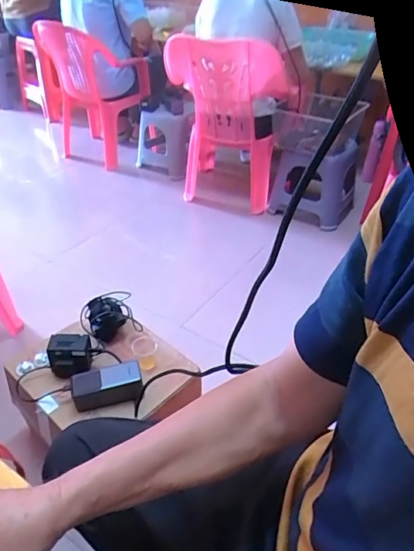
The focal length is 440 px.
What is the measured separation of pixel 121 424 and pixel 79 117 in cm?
239.8

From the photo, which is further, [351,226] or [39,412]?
[351,226]

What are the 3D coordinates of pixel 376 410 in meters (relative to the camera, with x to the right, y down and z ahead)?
(0.118, 0.094, 0.303)

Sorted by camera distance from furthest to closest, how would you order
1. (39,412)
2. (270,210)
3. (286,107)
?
(270,210) > (286,107) > (39,412)

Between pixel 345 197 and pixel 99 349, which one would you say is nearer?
pixel 99 349

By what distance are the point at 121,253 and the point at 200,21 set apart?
87.4 centimetres

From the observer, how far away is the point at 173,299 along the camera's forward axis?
1.588m

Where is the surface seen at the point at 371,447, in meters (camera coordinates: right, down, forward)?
(0.118, 0.124, 0.314)

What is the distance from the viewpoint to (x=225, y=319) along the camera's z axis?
1.405m

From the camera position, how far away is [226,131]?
1735 mm

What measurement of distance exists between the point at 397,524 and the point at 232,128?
1.634 meters

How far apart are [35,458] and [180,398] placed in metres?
0.457

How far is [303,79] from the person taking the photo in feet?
5.464

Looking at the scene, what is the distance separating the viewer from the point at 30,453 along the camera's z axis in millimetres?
1051

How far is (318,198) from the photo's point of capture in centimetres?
169.2

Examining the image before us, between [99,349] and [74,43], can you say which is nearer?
[99,349]

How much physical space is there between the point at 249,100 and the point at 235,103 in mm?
52

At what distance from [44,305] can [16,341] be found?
0.279m

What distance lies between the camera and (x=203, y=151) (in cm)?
211.9

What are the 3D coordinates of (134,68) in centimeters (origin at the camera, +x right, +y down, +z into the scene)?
(-34.9, -100.3, 210.8)

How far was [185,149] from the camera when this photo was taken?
2113 millimetres

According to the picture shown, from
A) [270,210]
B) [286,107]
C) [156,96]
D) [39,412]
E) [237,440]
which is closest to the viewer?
[237,440]

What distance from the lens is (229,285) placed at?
1.487 meters
